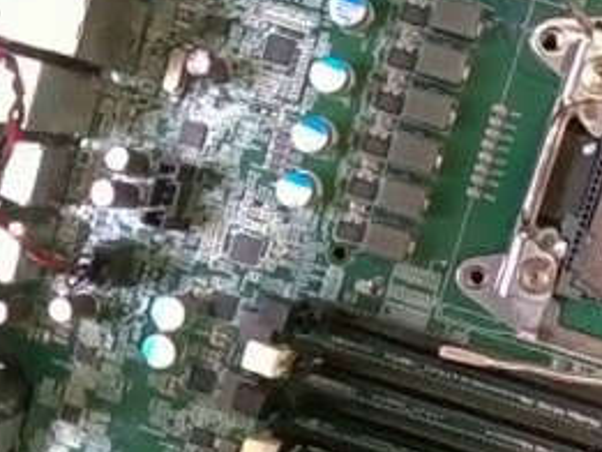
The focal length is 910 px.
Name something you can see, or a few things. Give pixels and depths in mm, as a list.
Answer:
- motherboard [485,206]: 205 mm

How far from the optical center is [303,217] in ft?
0.705

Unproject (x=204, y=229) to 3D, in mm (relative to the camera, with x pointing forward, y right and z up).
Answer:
(221, -22, -1)

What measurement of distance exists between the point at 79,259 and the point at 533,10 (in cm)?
11.4

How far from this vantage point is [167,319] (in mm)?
214

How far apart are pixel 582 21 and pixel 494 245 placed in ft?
0.172

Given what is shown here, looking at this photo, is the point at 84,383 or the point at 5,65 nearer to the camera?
the point at 5,65

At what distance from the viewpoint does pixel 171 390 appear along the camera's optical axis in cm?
22.4

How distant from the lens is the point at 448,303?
0.207 m

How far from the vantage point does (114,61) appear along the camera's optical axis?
0.216m

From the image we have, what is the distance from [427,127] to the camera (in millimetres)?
205

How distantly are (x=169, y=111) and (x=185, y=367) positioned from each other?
6.0cm

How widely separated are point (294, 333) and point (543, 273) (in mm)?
58

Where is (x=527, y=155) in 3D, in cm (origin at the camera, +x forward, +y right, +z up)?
(20.3, 5.1, 1.6)

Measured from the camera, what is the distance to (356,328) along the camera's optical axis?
207mm

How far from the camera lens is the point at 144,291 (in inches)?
8.85

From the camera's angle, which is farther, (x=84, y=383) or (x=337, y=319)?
(x=84, y=383)

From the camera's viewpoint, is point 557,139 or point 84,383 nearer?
point 557,139
